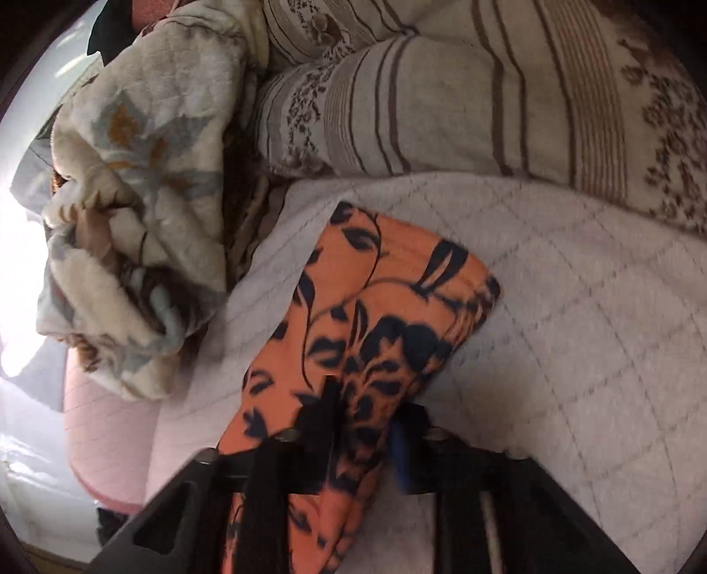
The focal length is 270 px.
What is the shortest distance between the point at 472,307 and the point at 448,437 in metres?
0.045

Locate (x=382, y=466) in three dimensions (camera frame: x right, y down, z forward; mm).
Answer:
(10, 62, 95)

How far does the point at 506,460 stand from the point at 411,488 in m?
0.028

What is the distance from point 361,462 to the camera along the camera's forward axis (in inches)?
3.51

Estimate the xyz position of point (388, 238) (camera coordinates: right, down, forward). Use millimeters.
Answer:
(14, -33, 119)

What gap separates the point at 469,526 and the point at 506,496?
1.7cm

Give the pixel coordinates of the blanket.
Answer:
(133, 212)

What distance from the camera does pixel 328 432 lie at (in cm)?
8.0

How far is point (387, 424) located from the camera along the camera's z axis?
0.091m

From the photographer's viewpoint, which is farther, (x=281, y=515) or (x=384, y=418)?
(x=384, y=418)

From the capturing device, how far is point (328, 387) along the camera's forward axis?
0.348 ft

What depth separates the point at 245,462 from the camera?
6.7 centimetres

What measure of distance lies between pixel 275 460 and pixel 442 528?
4.5 centimetres

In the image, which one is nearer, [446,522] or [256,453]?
[446,522]

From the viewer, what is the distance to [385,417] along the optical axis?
3.60 inches

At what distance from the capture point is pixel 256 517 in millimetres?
42

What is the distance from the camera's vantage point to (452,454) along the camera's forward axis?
0.064 meters

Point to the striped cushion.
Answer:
(464, 111)

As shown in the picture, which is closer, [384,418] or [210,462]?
[210,462]
